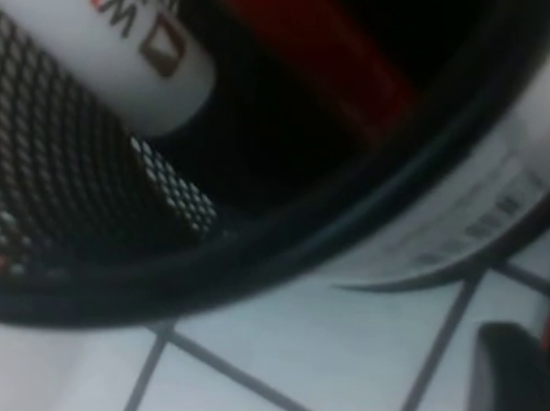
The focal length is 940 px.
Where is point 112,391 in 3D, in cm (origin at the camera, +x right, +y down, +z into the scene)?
(-3.4, 3.9, 19.7)

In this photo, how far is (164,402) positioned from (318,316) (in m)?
0.038

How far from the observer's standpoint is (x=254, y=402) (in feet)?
0.603

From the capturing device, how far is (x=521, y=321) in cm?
16.6

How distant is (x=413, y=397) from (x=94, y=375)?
0.069m

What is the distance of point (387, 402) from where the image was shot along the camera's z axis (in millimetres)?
173

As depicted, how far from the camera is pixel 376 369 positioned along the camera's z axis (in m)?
0.175

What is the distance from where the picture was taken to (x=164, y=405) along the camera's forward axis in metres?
0.192

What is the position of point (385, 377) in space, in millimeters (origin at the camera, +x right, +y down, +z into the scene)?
(20, 32, 174)

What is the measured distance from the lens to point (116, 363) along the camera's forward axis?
19.7cm

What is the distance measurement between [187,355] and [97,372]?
22 mm

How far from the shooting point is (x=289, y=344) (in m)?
0.182

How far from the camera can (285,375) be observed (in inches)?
7.15

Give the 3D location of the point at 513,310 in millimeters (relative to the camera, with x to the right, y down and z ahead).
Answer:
(42, 19, 166)

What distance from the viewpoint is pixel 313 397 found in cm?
17.9
